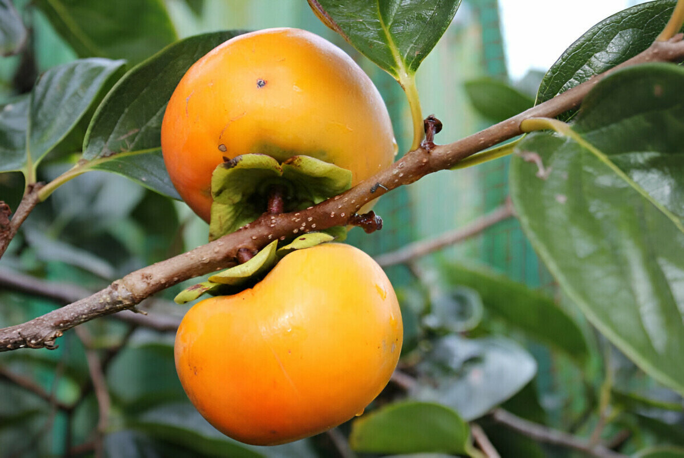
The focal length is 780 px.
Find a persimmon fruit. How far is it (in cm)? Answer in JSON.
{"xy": [272, 110], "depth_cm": 22.0}
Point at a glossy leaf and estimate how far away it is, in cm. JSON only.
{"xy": [143, 115], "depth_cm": 27.5}
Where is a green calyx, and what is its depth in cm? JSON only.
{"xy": [250, 269], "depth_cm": 21.5}
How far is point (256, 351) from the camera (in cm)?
20.8
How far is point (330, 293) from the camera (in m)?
0.209
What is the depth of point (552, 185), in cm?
19.5
